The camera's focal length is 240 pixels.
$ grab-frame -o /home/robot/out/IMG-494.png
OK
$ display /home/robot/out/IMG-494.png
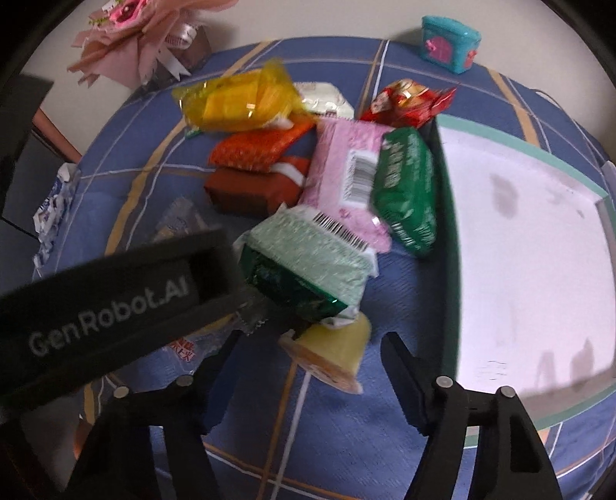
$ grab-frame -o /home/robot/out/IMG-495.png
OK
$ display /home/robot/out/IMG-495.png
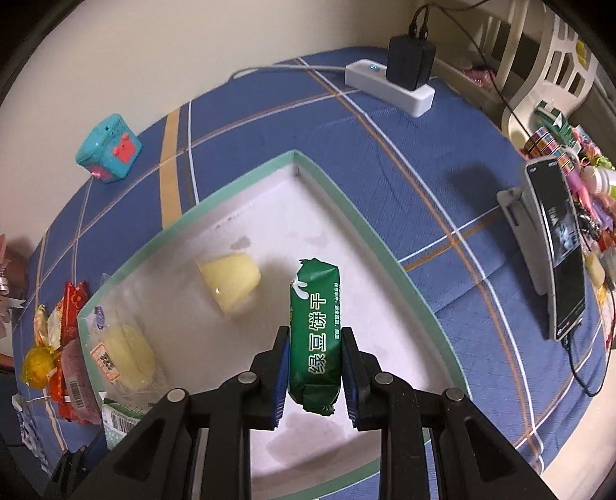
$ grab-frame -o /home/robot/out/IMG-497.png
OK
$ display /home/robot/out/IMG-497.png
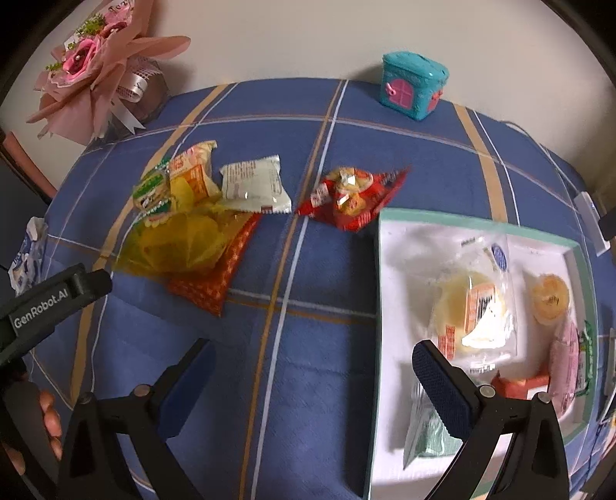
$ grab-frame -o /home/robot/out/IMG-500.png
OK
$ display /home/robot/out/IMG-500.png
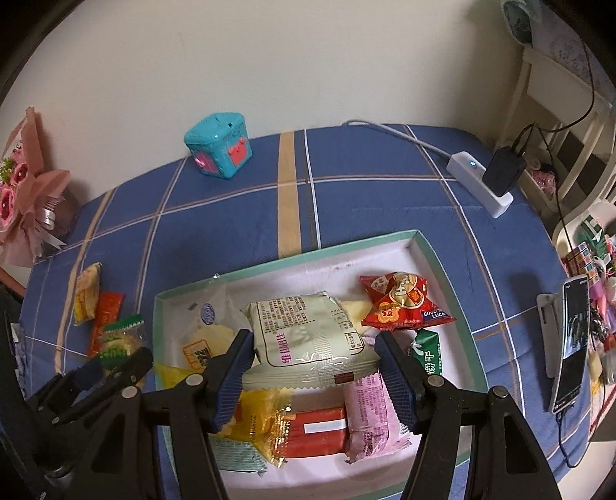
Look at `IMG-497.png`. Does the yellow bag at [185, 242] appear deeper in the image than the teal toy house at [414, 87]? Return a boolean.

false

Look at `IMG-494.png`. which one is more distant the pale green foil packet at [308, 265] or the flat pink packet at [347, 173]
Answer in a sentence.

Given the pale green foil packet at [308, 265] and the flat pink packet at [347, 173], the farther one from the lens is the flat pink packet.

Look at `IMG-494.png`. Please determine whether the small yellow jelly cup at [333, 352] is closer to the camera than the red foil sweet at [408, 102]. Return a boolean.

true

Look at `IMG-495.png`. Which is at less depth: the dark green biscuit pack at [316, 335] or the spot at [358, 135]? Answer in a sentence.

Between the dark green biscuit pack at [316, 335] and the spot at [358, 135], the one that comes first in depth is the dark green biscuit pack at [316, 335].

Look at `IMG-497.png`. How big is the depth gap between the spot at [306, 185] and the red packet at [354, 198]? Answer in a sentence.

Taking the red packet at [354, 198] as the reference, the spot at [306, 185] is farther away by 0.059 metres.

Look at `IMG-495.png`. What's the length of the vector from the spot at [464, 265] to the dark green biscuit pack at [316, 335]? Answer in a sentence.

The estimated distance from the dark green biscuit pack at [316, 335] to the spot at [464, 265] is 0.138 metres.

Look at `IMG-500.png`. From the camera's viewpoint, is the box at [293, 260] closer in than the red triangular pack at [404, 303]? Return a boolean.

false

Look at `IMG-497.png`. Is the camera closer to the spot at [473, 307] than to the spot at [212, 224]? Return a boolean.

true

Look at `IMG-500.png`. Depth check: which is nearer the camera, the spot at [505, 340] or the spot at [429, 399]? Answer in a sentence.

Of the spot at [505, 340] and the spot at [429, 399], the camera is closer to the spot at [429, 399].

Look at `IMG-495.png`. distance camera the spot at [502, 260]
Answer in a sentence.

Relative to the camera, the spot at [502, 260] sits at a depth of 0.159 metres.

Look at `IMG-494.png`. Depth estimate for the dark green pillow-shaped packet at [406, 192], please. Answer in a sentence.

The camera sees the dark green pillow-shaped packet at [406, 192] at a depth of 0.110 metres.

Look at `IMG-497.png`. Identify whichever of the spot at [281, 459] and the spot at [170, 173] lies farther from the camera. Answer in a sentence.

Checking the spot at [281, 459] against the spot at [170, 173], the farther from the camera turns out to be the spot at [170, 173].

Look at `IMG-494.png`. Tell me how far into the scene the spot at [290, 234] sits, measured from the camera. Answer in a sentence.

From the lens, the spot at [290, 234] is about 0.112 metres away.

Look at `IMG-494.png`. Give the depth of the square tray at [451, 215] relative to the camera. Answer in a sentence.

In camera coordinates, the square tray at [451, 215] has a depth of 0.123 metres.

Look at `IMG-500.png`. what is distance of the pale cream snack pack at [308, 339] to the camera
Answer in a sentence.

Along the camera's viewing axis, the pale cream snack pack at [308, 339] is 0.108 metres out.

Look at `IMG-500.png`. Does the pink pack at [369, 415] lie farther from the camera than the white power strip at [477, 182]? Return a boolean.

false

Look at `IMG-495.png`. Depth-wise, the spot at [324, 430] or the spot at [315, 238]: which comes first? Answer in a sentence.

Between the spot at [324, 430] and the spot at [315, 238], the one that comes first in depth is the spot at [324, 430].

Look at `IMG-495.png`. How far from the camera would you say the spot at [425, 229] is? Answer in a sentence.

From the lens, the spot at [425, 229] is about 0.175 metres away.

